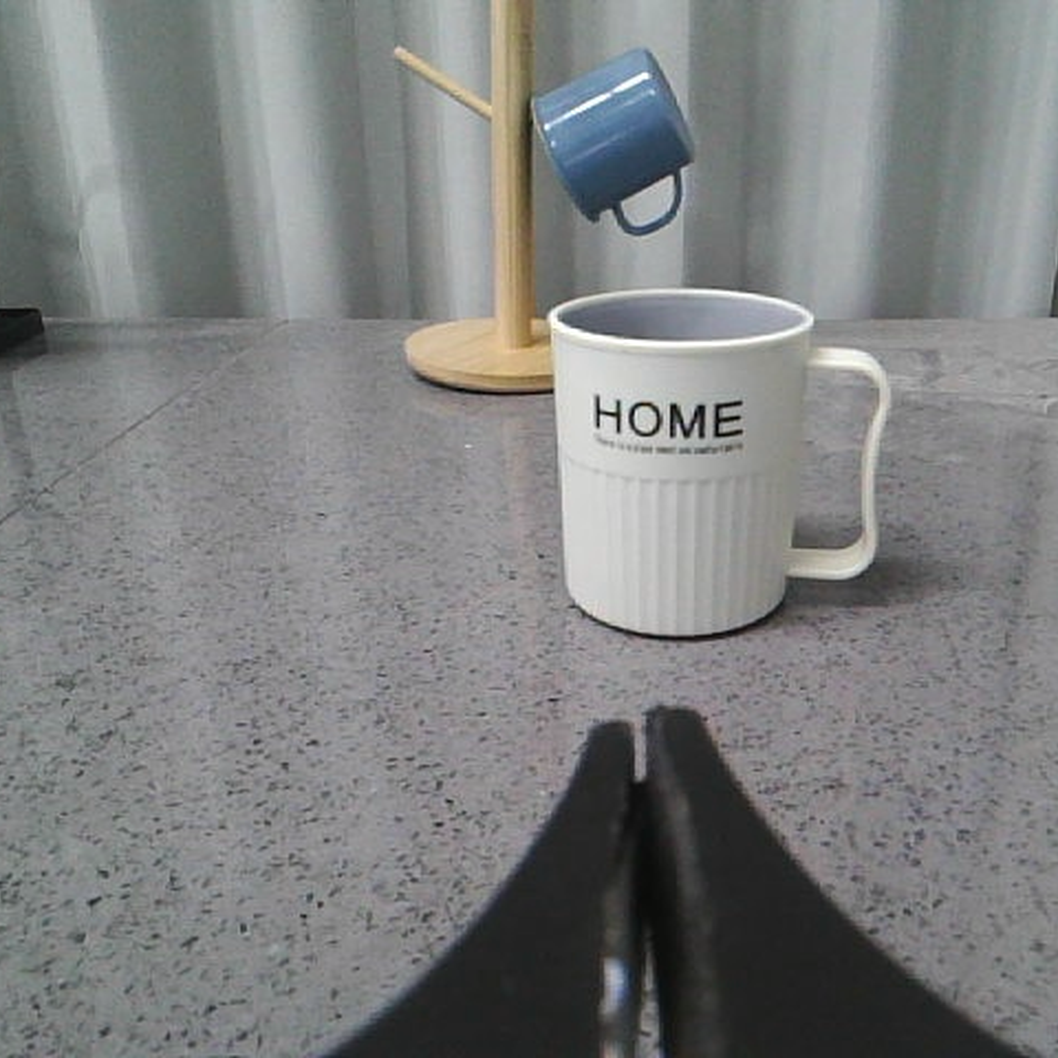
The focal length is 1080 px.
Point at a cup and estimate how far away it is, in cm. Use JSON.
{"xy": [679, 461], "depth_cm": 31.8}
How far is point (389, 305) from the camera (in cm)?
79.6
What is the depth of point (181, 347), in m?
0.69
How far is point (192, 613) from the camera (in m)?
0.36
